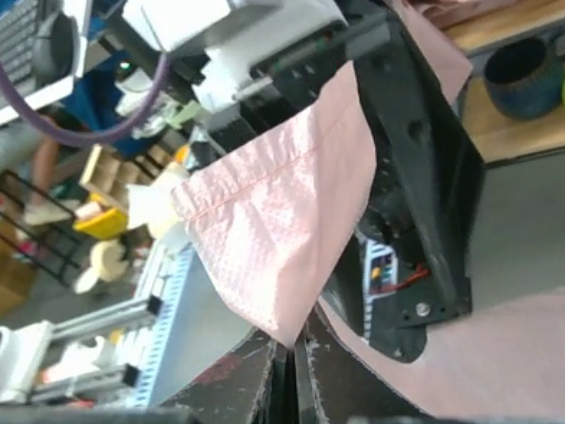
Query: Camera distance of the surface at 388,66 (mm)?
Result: 219
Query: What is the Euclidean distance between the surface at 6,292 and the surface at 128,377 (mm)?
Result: 2850
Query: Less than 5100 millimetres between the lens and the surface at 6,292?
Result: Yes
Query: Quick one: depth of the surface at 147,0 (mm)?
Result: 219
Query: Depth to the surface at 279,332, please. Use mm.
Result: 108
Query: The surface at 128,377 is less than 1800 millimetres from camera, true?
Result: Yes
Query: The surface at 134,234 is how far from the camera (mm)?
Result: 2751
